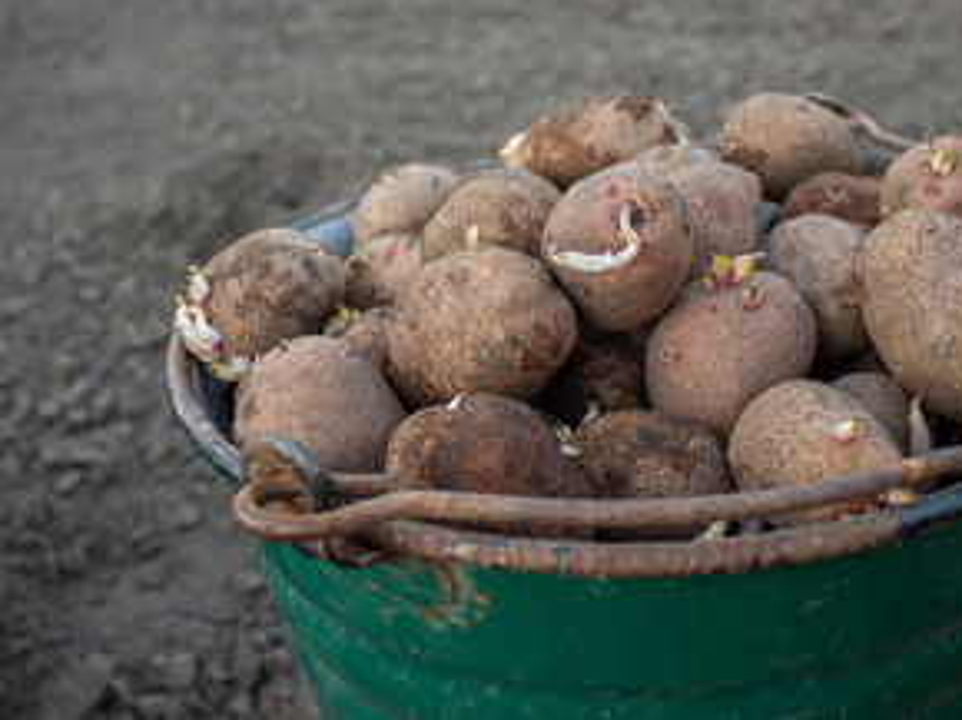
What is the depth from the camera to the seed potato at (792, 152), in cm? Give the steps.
Edges: (719, 147), (863, 147)
True size parallel to the image plane ≈ 6.3 cm
Size in the image = 863 - 719 = 144 px
Focal length ≈ 1100 px
Distance = focal length × true size / size in the image = 1100 × 6.3 / 144 = 48.1 cm
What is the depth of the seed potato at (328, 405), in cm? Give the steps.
Edges: (233, 410), (404, 410)
True size parallel to the image plane ≈ 5.7 cm
Size in the image = 404 - 233 = 171 px
Distance = focal length × true size / size in the image = 1100 × 5.7 / 171 = 36.7 cm
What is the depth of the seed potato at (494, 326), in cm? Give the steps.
Edges: (387, 326), (579, 326)
True size parallel to the image plane ≈ 6.4 cm
Size in the image = 579 - 387 = 192 px
Distance = focal length × true size / size in the image = 1100 × 6.4 / 192 = 36.7 cm
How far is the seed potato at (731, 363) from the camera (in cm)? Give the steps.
Edges: (645, 352), (817, 352)
True size parallel to the image plane ≈ 5.7 cm
Size in the image = 817 - 645 = 172 px
Distance = focal length × true size / size in the image = 1100 × 5.7 / 172 = 36.5 cm
